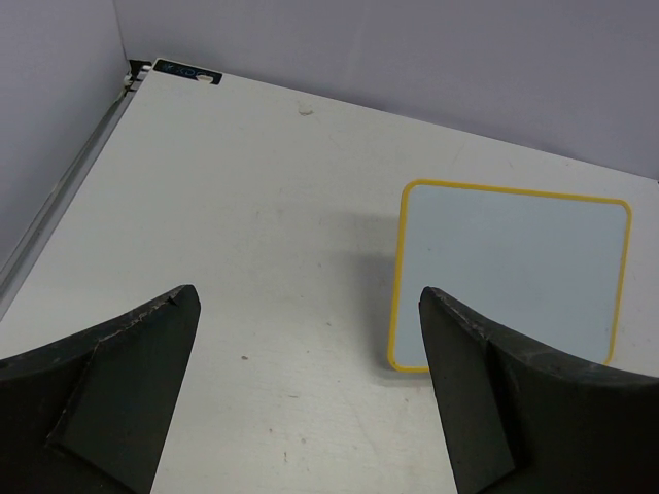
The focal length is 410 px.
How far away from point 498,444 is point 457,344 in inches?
1.12

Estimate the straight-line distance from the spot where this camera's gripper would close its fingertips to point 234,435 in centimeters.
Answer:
30.8

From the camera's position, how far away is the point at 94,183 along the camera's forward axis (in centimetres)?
52.5

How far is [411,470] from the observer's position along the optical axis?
412 millimetres

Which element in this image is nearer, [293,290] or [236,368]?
[236,368]

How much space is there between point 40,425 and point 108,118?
67.6 centimetres

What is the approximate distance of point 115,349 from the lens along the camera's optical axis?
0.092 m

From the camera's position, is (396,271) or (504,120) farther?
(504,120)

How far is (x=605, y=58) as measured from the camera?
626 mm

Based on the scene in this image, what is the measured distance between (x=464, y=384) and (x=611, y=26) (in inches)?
28.43

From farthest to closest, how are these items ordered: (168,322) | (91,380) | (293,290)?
(293,290) > (168,322) > (91,380)

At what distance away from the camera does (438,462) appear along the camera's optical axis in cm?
42.1

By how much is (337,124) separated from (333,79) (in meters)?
0.085

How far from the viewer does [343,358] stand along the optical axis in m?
0.463

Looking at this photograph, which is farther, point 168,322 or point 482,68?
point 482,68

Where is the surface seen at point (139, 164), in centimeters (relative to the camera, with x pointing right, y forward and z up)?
(-25.3, 55.8, 12.1)

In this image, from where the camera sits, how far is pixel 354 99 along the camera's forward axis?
0.733 m

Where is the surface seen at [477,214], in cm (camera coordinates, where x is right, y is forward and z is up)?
(17.2, 44.7, 4.1)

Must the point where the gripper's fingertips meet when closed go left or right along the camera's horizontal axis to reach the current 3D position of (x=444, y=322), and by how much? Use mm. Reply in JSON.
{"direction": "right", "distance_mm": 41}

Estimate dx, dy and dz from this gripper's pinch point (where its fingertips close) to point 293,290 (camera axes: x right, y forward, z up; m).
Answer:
(-0.029, 0.349, -0.032)

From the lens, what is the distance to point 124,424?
9.5 centimetres

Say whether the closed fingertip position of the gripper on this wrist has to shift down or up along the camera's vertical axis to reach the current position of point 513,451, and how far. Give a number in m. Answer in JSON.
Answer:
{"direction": "down", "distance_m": 0.021}

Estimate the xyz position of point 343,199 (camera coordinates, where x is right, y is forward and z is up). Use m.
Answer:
(0.032, 0.598, 0.077)

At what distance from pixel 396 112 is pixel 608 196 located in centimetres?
42.0

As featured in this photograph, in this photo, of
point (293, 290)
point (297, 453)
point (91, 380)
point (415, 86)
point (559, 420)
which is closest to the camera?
point (559, 420)

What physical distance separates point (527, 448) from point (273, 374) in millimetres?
390

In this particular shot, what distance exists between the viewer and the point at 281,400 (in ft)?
1.390
